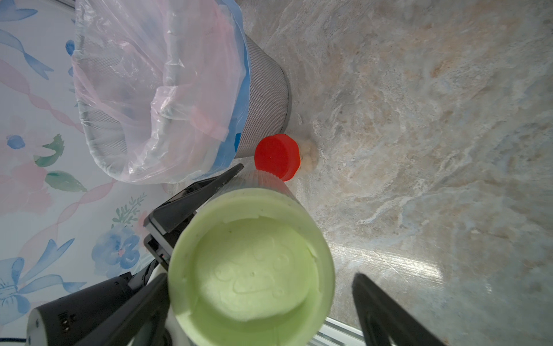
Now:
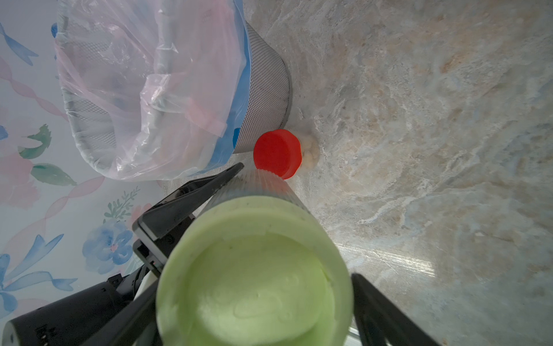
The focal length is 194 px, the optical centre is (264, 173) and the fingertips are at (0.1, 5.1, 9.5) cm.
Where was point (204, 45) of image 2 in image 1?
[207, 59]
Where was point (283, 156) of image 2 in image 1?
[283, 159]
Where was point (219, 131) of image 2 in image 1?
[222, 136]
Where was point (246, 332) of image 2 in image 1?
[244, 307]
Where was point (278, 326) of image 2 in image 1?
[273, 302]
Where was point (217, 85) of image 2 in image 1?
[220, 94]
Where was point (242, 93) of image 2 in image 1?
[242, 101]
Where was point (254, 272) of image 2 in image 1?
[251, 250]
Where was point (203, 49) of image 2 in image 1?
[206, 63]
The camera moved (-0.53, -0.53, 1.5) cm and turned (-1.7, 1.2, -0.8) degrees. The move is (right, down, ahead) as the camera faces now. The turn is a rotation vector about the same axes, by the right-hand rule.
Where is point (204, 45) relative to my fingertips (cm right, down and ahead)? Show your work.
Match in image 1: (207, 59)
Lens distortion: small
Without the rotation = (207, 59) rotated by (1.7, -1.2, 0.8) degrees = (203, 50)
Shift in y = 50 − 45 = 5 px, too small to triangulate
Estimated depth ≈ 17.3 cm
Right of the camera ≈ -5.4 cm
Down from the camera ≈ -10.6 cm
From the fingertips = (right, down, depth) − fingertips = (-5.4, -10.6, 17.3) − (0.1, 5.1, 9.5) = (-5.5, -15.7, 7.8) cm
Is that point where the fingertips would close? no
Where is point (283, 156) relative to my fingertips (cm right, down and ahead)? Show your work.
Match in image 1: (283, 159)
Lens distortion: small
Without the rotation = (283, 159) rotated by (1.7, -1.2, 0.8) degrees = (279, 153)
Shift in x = 279 − 283 = -4 px, too small to triangulate
Estimated depth ≈ 27.4 cm
Right of the camera ≈ 2.7 cm
Down from the camera ≈ -2.1 cm
From the fingertips = (right, down, depth) − fingertips = (2.7, -2.1, 27.4) − (0.1, 5.1, 9.5) = (2.6, -7.2, 17.9) cm
Is that point where the fingertips would close? no
